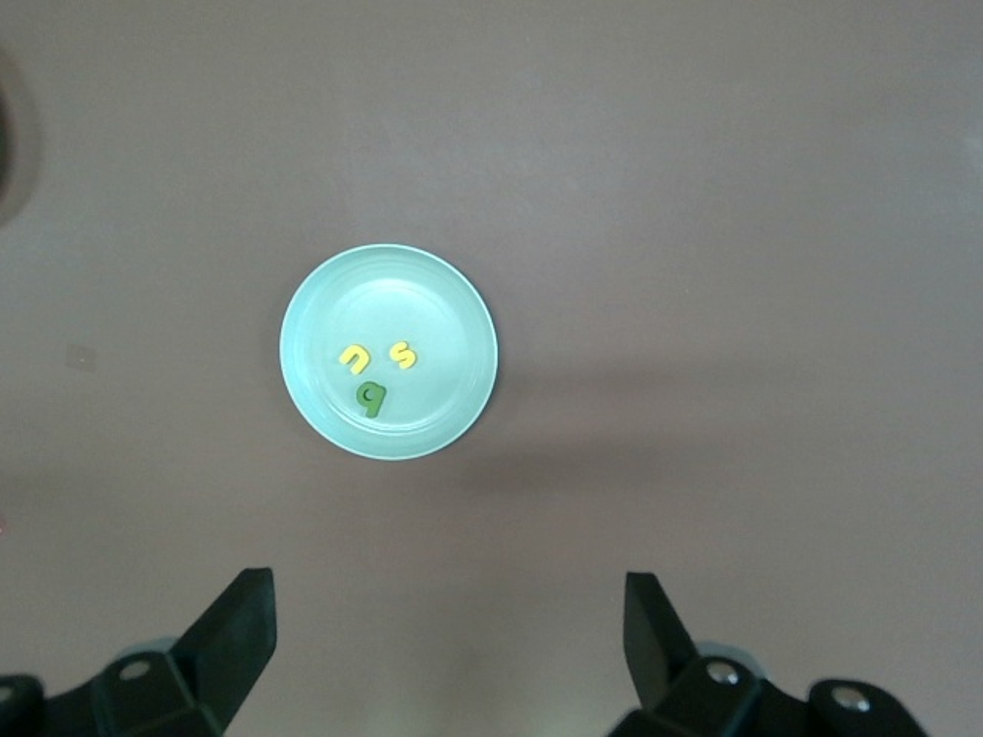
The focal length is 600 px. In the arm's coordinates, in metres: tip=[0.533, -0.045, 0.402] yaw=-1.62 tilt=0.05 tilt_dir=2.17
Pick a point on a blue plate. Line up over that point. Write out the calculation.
Blue plate: pixel (387, 337)
Where the gripper would land: (497, 372)
Error right in the picture ≈ -0.103 m
Error up in the picture ≈ 0.034 m
Picture right, in the arm's axes = (cos(yaw), sin(yaw)) = (cos(-1.62), sin(-1.62)) = (-0.049, -0.999)
Picture up, in the arm's axes = (-sin(yaw), cos(yaw)) = (0.999, -0.049)
Move = error right × picture right + error up × picture up = -0.103 × (-0.049, -0.999) + 0.034 × (0.999, -0.049) = (0.039, 0.101) m
Target = tip + move = (0.533, -0.045) + (0.039, 0.101) = (0.572, 0.056) m
Length of the move = √(0.039² + 0.101²) = 0.108 m
Lined up already (within 0.02 m)? 0.108 ≥ 0.02, so no
